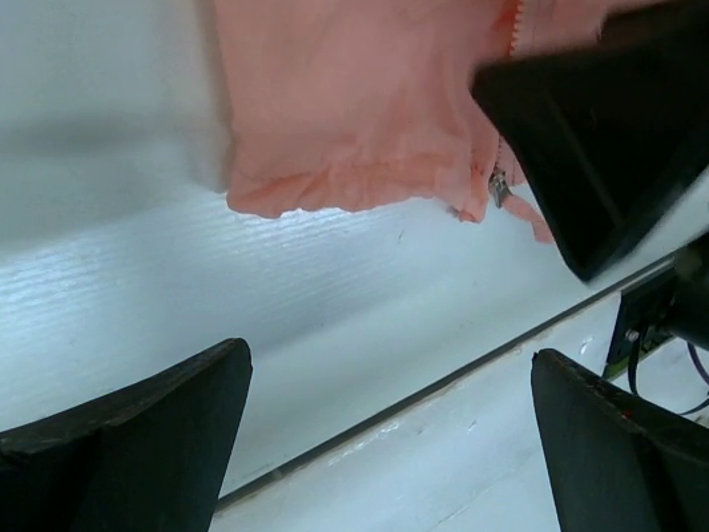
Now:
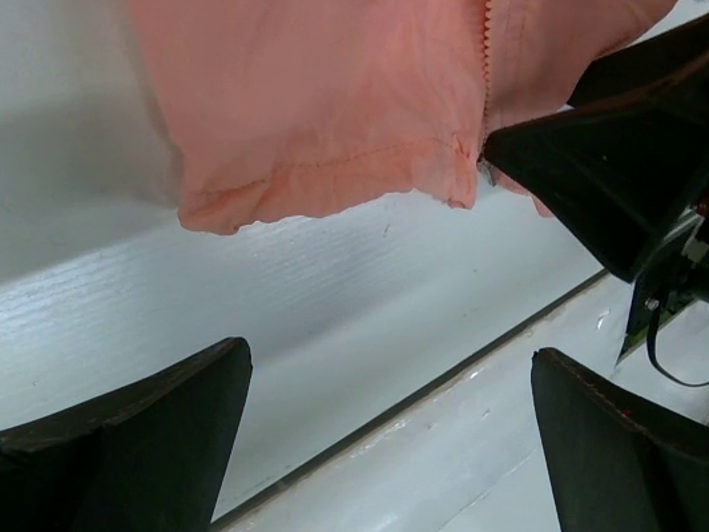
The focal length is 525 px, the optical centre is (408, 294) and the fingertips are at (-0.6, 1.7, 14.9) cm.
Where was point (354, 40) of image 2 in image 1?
[394, 60]
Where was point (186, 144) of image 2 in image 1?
[247, 132]
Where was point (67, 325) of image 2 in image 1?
[110, 290]
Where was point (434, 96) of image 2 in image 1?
[457, 117]
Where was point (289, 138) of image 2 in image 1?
[331, 140]
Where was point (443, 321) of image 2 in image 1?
[442, 329]
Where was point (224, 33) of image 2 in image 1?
[288, 41]
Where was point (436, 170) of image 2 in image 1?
[454, 182]
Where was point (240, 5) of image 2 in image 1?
[304, 18]
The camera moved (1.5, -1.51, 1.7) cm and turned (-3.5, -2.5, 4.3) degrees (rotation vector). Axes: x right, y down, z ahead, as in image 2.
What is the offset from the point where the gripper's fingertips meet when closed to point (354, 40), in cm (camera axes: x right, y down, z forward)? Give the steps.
Match in image 1: (394, 60)
Lens distortion: small
Without the rotation = (394, 60) rotated by (3.5, 2.5, -4.3) degrees = (398, 22)
Parallax in x = 398 − 354 = 44 px
Pixels from centre = 398 − 408 = -10 px
Depth = (focal length × move right − pixels from centre × move ahead) / parallax = (525 × 1.5 − (-10) × 1.7) / 44 = (787.5 − (-17)) / 44 = 804.5 / 44 = 18.3 cm
Right of the camera = (x − centre x) × depth / focal length = (354 − 408) × 18.3 / 525 = -1.9 cm
Down from the camera = (y − centre y) × depth / focal length = (40 − 294) × 18.3 / 525 = -8.9 cm
From the fingertips = (right, down, depth) − fingertips = (-1.9, -8.9, 18.3) − (-0.6, 1.7, 14.9) = (-1.3, -10.6, 3.4) cm
If I closed now, would that point be between the fingertips? no
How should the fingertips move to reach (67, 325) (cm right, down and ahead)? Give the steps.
Match in image 1: (110, 290)
Lens distortion: small
Without the rotation = (110, 290) rotated by (3.5, 2.5, -4.3) degrees = (139, 279)
Parallax in x = 139 − 67 = 72 px
Pixels from centre = 139 − 408 = -269 px
Depth = (focal length × move right − pixels from centre × move ahead) / parallax = (525 × 1.5 − (-269) × 1.7) / 72 = (787.5 − (-457.3)) / 72 = 1244.8 / 72 = 17.3 cm
Right of the camera = (x − centre x) × depth / focal length = (67 − 408) × 17.3 / 525 = -11.2 cm
Down from the camera = (y − centre y) × depth / focal length = (325 − 294) × 17.3 / 525 = 1.0 cm
From the fingertips = (right, down, depth) − fingertips = (-11.2, 1.0, 17.3) − (-0.6, 1.7, 14.9) = (-10.6, -0.7, 2.4) cm
If I closed now, would that point be between the fingertips? no
